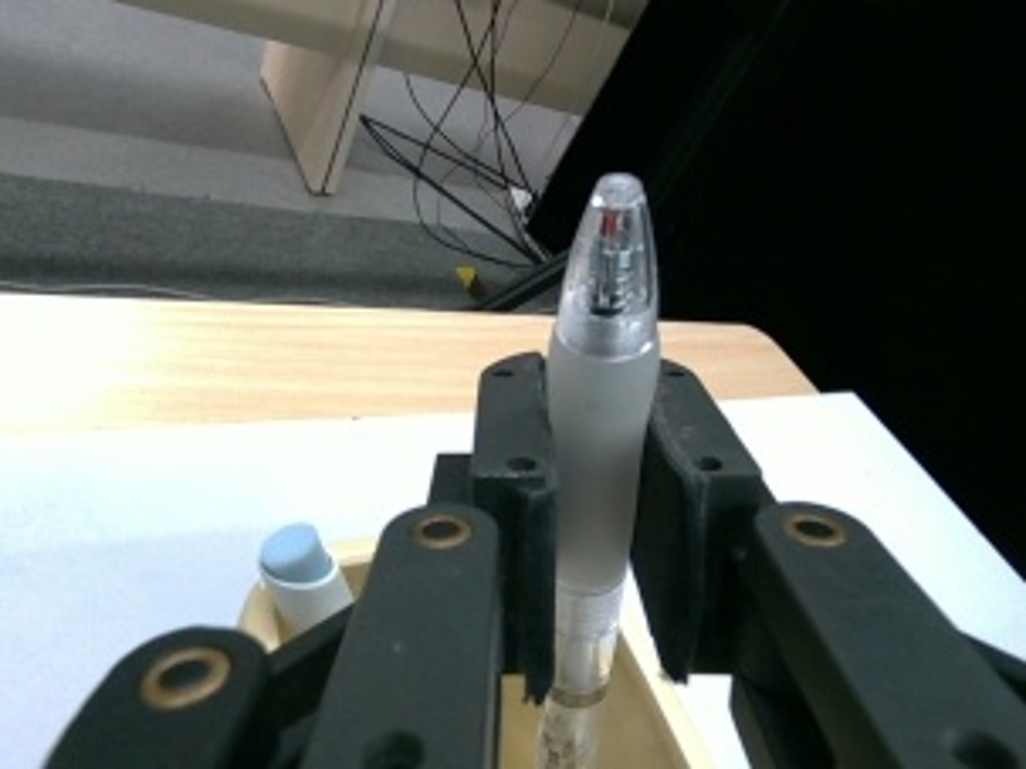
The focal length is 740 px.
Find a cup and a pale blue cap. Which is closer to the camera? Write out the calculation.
Cup: at (651, 719), depth ≈ 15.5 cm
Pale blue cap: at (299, 570), depth ≈ 12.9 cm
Comparison: 12.9 < 15.5
Closer: pale blue cap
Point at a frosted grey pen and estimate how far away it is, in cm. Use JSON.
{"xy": [597, 404], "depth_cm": 8.7}
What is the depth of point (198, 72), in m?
1.908
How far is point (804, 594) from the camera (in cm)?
6.1
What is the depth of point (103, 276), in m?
1.273
